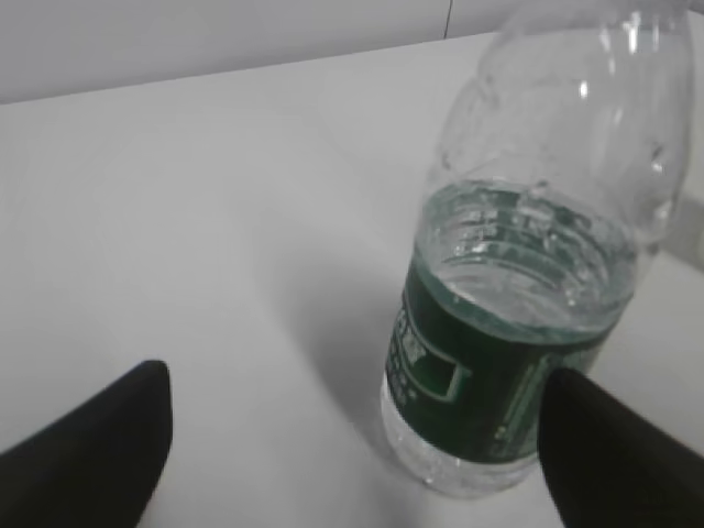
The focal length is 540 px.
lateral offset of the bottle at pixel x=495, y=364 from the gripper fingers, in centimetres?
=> I need to move sideways to line up with the bottle at pixel x=495, y=364, and the move is 3.3 cm to the right.
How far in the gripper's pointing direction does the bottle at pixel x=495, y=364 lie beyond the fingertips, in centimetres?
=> Ignoring sideways offset, the bottle at pixel x=495, y=364 is ahead of the fingertips along the gripper's pointing direction by 1.3 cm.
